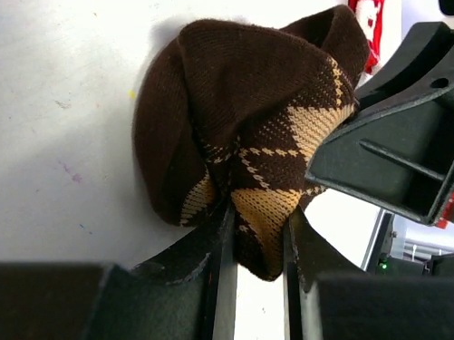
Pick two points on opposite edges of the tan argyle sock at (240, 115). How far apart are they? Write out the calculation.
Real size ≈ 6.2 cm
Edges: (145, 75), (316, 148)
Size in pixels = √((316 − 145)² + (148 − 75)²) = 186 px
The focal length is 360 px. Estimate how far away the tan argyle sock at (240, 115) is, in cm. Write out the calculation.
Depth = focal length × real size ÷ size in pixels = 360 × 6.2 ÷ 186 = 12.0 cm
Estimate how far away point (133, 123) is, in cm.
11.5
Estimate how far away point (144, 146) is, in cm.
11.8
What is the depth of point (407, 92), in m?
0.16
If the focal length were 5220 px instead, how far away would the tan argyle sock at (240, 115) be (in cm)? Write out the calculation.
Depth = focal length × real size ÷ size in pixels = 5220 × 6.2 ÷ 186 = 174.0 cm
